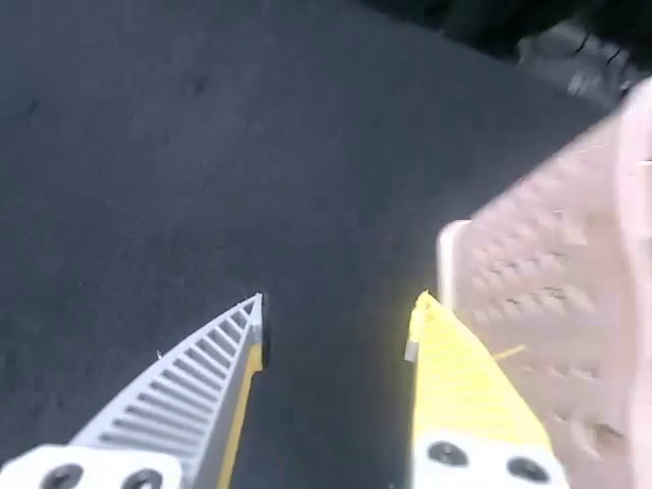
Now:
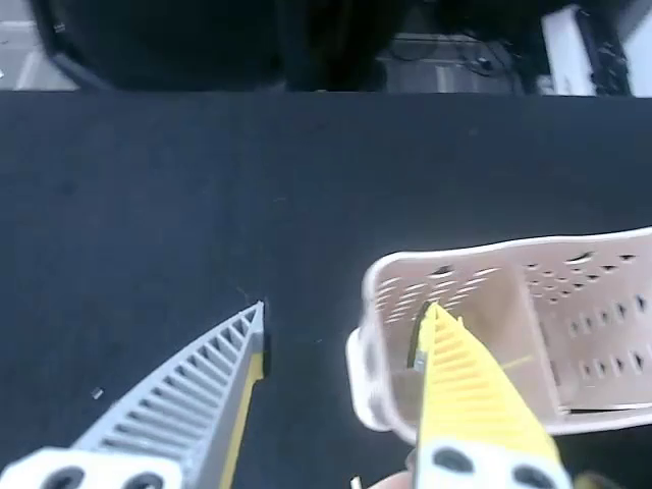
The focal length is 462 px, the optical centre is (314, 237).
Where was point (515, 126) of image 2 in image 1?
out of view
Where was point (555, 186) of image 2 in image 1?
out of view
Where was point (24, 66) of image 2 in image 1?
out of view
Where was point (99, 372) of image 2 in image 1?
[165, 330]
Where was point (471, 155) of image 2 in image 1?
out of view
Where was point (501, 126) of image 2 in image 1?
out of view
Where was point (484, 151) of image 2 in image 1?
out of view
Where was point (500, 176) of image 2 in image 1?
out of view
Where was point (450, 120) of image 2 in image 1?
out of view
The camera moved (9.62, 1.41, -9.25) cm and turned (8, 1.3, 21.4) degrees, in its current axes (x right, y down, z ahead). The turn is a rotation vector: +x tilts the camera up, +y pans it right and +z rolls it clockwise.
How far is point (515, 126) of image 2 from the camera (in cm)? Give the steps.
Match in image 1: out of view, so can't triangulate
Estimated depth ≈ 39.0 cm
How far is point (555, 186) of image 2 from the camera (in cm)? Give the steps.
Match in image 1: out of view, so can't triangulate
Estimated depth ≈ 37.1 cm
